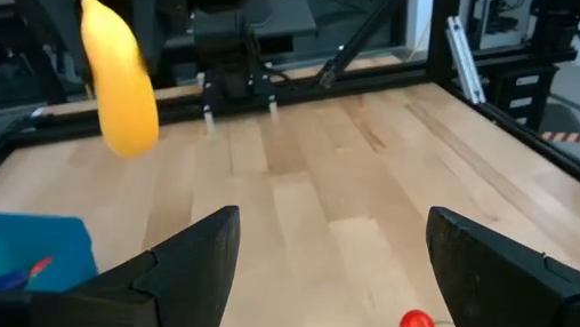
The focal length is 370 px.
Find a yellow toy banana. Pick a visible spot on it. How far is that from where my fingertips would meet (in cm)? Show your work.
Where the fingertips would meet: pixel (335, 222), depth ≈ 11.0 cm
Yellow toy banana: pixel (121, 80), depth ≈ 19.3 cm
Forward = object depth - fingertip depth = 19.3 - 11.0 = 8.3 cm
Right of the fingertips ≈ -10.4 cm
Down from the fingertips ≈ -6.0 cm
Straight-line distance = sqrt(forward^2 + right^2 + down^2) = sqrt(8.3^2 + (-10.4)^2 + (-6.0)^2) = 14.6 cm
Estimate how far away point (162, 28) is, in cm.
22.0
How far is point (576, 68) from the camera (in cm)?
289.0
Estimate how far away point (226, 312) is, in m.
0.298
